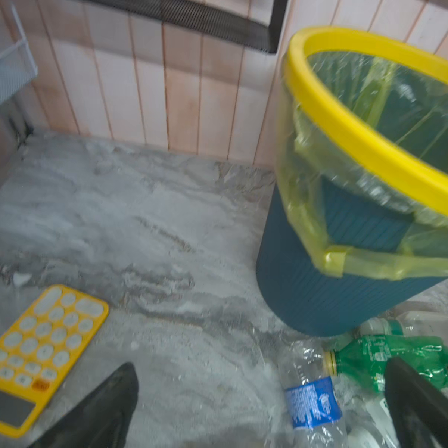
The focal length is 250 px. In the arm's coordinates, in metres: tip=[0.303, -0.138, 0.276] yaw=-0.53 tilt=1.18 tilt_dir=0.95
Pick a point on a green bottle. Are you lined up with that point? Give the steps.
Green bottle: at (361, 360)
Going straight down, the gripper lands at: (210, 433)
Error right in the image ≈ 0.186 m
Error up in the image ≈ 0.070 m
Image right, in the arm's axes = (cos(yaw), sin(yaw)) = (cos(-0.53), sin(-0.53)) = (0.863, -0.506)
Image up, in the arm's axes = (-sin(yaw), cos(yaw)) = (0.506, 0.863)
Move = error right × image right + error up × image up = 0.186 × (0.863, -0.506) + 0.070 × (0.506, 0.863) = (0.196, -0.034) m
New position = tip + move = (0.303, -0.138) + (0.196, -0.034) = (0.499, -0.172) m
Length of the move = √(0.196² + (-0.034)²) = 0.199 m
Lined up (within 0.02 m)? 0.199 ≥ 0.02, so no
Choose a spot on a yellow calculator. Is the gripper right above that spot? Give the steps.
Yellow calculator: at (0, 397)
Going straight down, the gripper lands at: (210, 433)
Error right in the image ≈ -0.219 m
Error up in the image ≈ 0.027 m
Image right, in the arm's axes = (cos(yaw), sin(yaw)) = (cos(-0.53), sin(-0.53)) = (0.863, -0.506)
Image up, in the arm's axes = (-sin(yaw), cos(yaw)) = (0.506, 0.863)
Move = error right × image right + error up × image up = -0.219 × (0.863, -0.506) + 0.027 × (0.506, 0.863) = (-0.175, 0.134) m
New position = tip + move = (0.303, -0.138) + (-0.175, 0.134) = (0.128, -0.004) m
Length of the move = √((-0.175)² + 0.134²) = 0.220 m
Lined up (within 0.02 m)? 0.220 ≥ 0.02, so no
